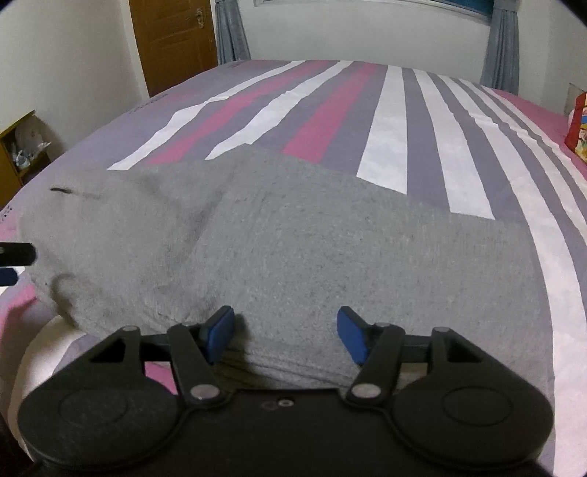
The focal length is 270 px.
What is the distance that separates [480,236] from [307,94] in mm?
485

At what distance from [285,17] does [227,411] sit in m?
2.103

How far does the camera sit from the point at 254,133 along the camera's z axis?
0.388m

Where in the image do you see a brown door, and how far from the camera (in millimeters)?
(172, 40), 1591 millimeters

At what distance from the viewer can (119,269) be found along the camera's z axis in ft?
0.672

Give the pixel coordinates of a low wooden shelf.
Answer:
[18,146]

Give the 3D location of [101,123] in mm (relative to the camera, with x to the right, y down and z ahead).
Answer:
(-1615, -1105, 1740)

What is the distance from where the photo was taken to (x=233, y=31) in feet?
4.631

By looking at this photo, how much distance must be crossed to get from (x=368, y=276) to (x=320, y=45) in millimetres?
1914

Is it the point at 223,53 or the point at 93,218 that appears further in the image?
the point at 223,53

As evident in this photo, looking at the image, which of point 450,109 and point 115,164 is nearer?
point 115,164

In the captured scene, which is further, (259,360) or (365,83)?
(365,83)

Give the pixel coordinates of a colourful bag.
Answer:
(579, 128)

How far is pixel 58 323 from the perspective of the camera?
16.9 cm

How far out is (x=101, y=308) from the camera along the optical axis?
165 mm

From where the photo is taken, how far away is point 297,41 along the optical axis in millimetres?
1481

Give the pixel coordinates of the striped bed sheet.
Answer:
(388, 128)

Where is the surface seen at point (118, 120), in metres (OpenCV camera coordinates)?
(-0.482, -0.371, 0.597)

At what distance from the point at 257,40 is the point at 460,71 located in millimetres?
1434

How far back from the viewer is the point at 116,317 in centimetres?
15.9

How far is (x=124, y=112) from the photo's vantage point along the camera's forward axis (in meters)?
1.928
